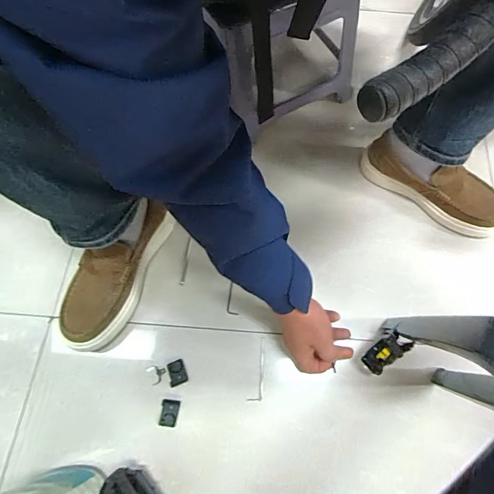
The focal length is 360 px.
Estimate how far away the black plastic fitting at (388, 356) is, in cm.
51.4
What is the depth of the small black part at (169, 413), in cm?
54.8
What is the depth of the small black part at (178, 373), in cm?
56.9
